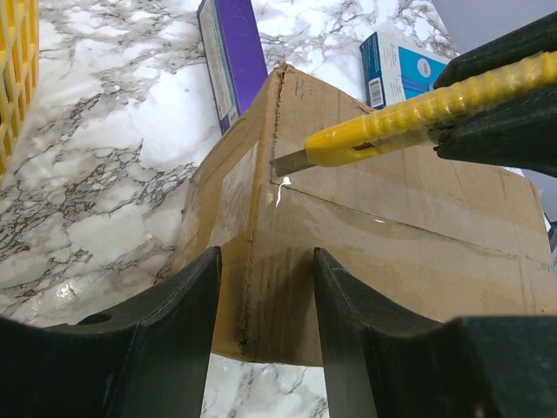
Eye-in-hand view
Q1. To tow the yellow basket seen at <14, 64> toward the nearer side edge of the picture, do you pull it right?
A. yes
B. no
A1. B.

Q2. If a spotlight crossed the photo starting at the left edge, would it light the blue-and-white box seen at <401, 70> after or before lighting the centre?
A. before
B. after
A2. B.

